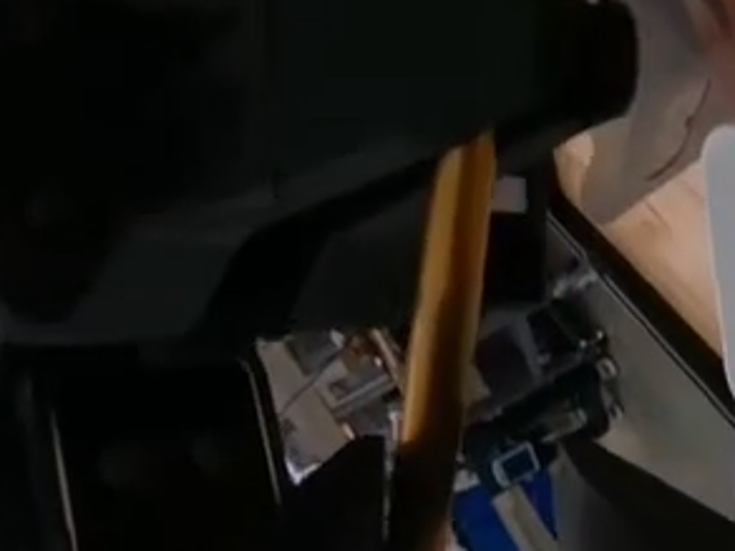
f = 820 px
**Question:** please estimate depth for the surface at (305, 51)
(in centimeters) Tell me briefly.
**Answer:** About 9.5 cm.

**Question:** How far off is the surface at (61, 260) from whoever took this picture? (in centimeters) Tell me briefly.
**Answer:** 10.8 cm or so.

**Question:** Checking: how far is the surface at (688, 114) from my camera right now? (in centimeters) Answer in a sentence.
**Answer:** I'd estimate 28.5 cm.

